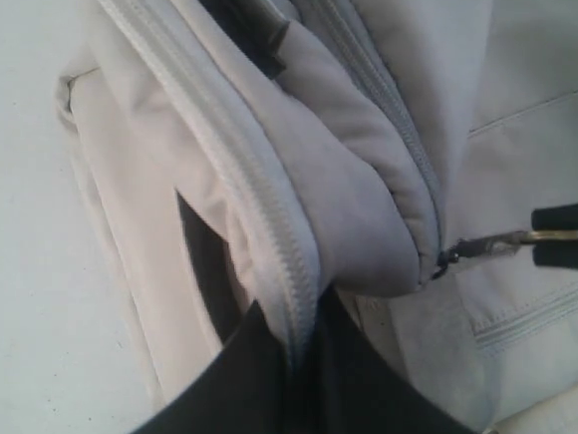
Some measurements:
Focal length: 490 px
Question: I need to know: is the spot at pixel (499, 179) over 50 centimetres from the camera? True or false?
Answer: false

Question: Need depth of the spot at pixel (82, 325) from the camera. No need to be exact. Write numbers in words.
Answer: twenty-six centimetres

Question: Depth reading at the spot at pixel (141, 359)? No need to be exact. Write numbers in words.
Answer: twenty-six centimetres

